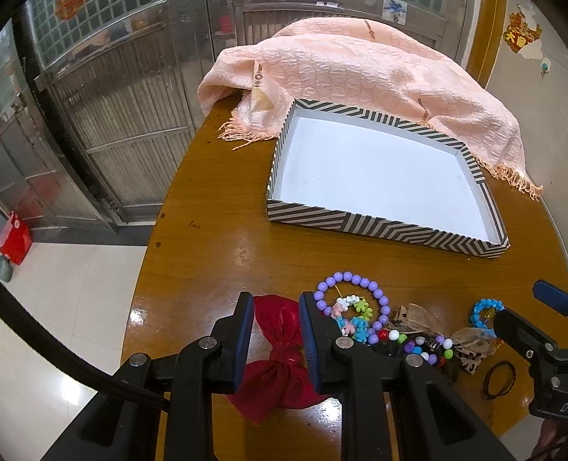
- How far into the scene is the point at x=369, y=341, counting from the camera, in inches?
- Maybe 6.6 inches.
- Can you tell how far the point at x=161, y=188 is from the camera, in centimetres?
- Around 103.8 centimetres.
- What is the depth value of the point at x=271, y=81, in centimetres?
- 32.9 centimetres.
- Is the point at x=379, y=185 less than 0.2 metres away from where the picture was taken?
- No
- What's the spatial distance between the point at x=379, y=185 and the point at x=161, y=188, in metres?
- ~1.068 metres
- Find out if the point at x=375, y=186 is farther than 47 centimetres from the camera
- No
